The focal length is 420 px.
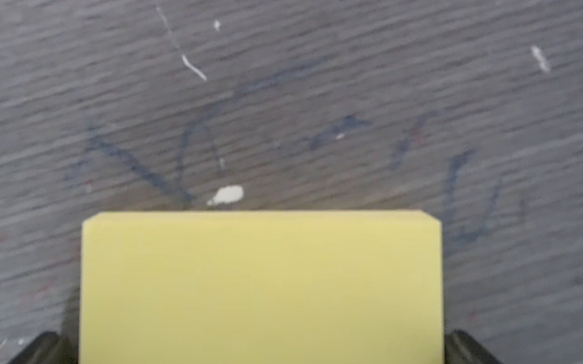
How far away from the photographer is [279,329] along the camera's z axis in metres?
0.083

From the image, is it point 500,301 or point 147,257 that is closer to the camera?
point 147,257

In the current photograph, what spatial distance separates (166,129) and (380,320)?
0.058m

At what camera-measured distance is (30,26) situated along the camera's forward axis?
0.090m

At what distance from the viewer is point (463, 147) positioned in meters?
0.099

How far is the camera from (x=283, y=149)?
0.097 metres

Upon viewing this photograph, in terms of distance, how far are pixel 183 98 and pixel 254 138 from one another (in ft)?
0.061

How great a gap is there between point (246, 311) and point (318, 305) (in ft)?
0.044

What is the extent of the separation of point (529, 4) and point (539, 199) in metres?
0.042

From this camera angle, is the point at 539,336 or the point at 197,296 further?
the point at 539,336

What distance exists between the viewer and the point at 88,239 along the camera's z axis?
0.080 m

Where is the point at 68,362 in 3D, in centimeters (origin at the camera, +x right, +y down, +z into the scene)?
(-5.1, 3.7, 9.9)

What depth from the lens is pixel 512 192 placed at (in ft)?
0.330

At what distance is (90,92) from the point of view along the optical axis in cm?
9.3

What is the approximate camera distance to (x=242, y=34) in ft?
0.306

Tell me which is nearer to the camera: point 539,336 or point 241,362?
point 241,362

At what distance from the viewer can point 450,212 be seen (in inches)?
3.94

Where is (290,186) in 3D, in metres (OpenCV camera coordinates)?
(-0.001, 0.000, 0.098)

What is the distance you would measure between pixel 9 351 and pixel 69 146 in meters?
0.045

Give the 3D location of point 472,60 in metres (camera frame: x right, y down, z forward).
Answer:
(0.041, -0.027, 0.097)
